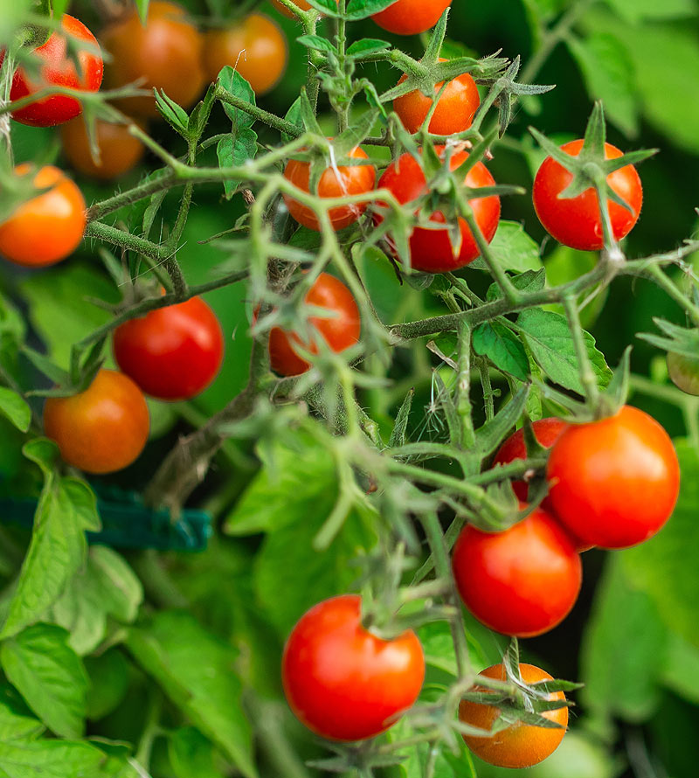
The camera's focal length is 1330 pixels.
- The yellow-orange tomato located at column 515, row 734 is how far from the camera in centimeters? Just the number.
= 30.4
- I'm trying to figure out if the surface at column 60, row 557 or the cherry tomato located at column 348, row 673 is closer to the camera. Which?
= cherry tomato located at column 348, row 673
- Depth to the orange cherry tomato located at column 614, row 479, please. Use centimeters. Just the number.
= 27.1
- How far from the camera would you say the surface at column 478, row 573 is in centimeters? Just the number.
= 27.9
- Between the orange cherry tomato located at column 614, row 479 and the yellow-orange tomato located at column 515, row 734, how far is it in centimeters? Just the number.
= 7.1
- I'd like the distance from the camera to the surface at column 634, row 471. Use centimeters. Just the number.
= 27.4
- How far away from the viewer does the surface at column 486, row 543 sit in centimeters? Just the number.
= 27.9
